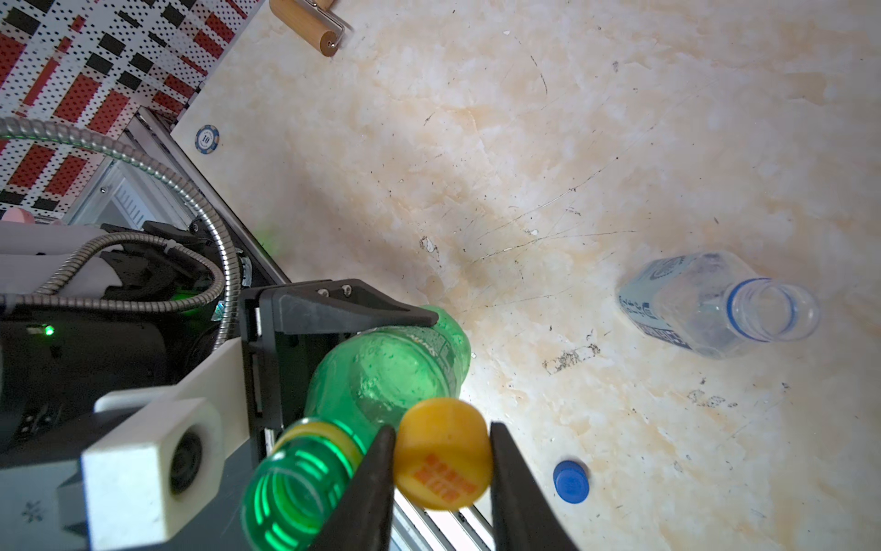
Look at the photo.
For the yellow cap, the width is 1.0 inches.
